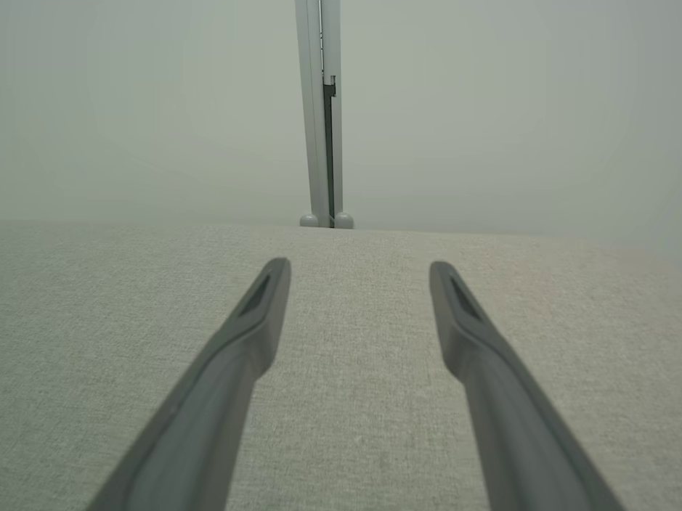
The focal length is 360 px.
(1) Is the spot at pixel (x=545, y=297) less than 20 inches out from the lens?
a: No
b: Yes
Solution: b: Yes
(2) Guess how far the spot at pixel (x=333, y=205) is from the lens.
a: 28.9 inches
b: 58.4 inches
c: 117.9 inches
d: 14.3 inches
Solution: a: 28.9 inches
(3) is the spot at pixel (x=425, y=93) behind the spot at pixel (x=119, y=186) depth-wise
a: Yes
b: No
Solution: b: No
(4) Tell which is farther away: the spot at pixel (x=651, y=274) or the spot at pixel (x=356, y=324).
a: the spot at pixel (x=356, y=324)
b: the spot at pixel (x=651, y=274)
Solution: b: the spot at pixel (x=651, y=274)
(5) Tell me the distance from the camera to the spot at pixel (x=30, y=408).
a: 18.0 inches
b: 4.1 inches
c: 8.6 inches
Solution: c: 8.6 inches
